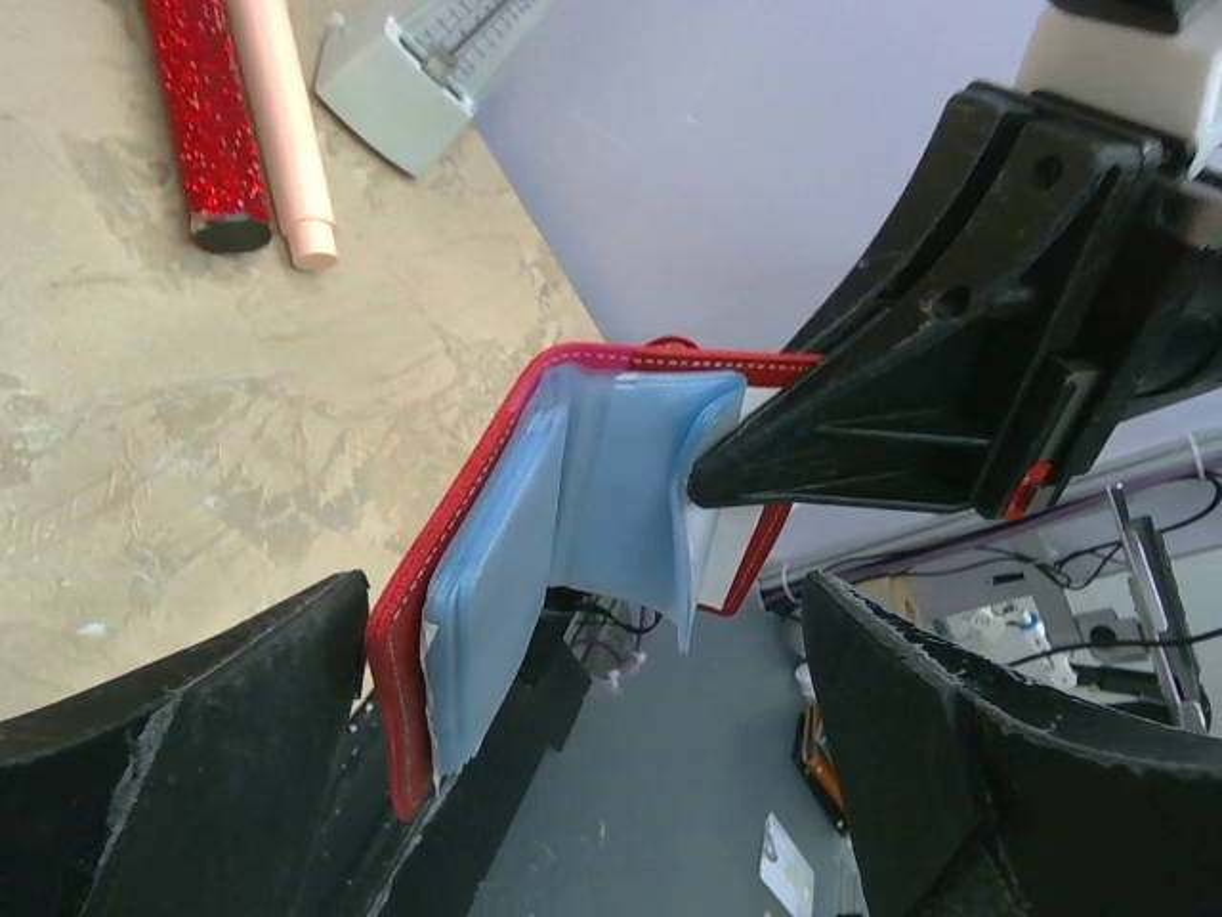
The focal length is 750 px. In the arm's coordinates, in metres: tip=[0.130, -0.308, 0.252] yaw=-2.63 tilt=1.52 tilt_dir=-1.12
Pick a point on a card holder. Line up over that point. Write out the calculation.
Card holder: pixel (583, 507)
Where the gripper would land: (511, 614)
Offset right in the image ≈ 0.027 m
Offset up in the image ≈ 0.043 m
Image right, in the arm's axes = (cos(yaw), sin(yaw)) = (cos(-2.63), sin(-2.63)) = (-0.872, -0.490)
Image up, in the arm's axes = (-sin(yaw), cos(yaw)) = (0.490, -0.872)
Move = offset right × image right + offset up × image up = 0.027 × (-0.872, -0.490) + 0.043 × (0.490, -0.872) = (-0.002, -0.051) m
Target = tip + move = (0.130, -0.308) + (-0.002, -0.051) = (0.128, -0.359) m
Length of the move = √((-0.002)² + (-0.051)²) = 0.051 m
Lined up before the move (within 0.02 m)? 0.051 ≥ 0.02, so no
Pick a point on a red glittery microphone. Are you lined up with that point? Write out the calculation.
Red glittery microphone: pixel (201, 77)
Where the gripper would land: (511, 614)
Offset right in the image ≈ -0.089 m
Offset up in the image ≈ 0.330 m
Image right, in the arm's axes = (cos(yaw), sin(yaw)) = (cos(-2.63), sin(-2.63)) = (-0.872, -0.490)
Image up, in the arm's axes = (-sin(yaw), cos(yaw)) = (0.490, -0.872)
Move = offset right × image right + offset up × image up = -0.089 × (-0.872, -0.490) + 0.330 × (0.490, -0.872) = (0.239, -0.244) m
Target = tip + move = (0.130, -0.308) + (0.239, -0.244) = (0.369, -0.552) m
Length of the move = √(0.239² + (-0.244)²) = 0.342 m
Lined up (within 0.02 m)? 0.342 ≥ 0.02, so no
